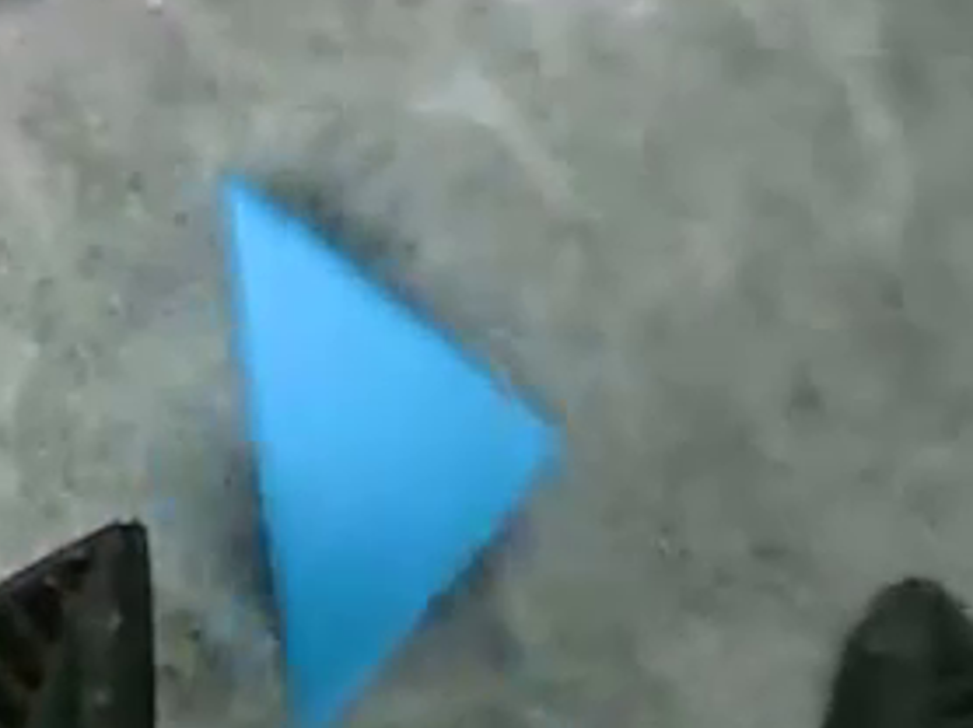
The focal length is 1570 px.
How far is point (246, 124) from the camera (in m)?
0.135
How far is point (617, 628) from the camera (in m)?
0.145
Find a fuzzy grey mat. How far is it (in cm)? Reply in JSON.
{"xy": [932, 120], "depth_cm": 14.4}
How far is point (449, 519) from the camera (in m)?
0.133
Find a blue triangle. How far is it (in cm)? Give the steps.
Pixel: (372, 453)
Opposite edges: (258, 462), (546, 423)
Size in pixels = √((546 − 258)² + (462 − 423)²) = 291 px
Physical size ≈ 2.5 cm
Depth = focal length × physical size / size in pixels = 1570 × 2.5 / 291 = 13.5 cm
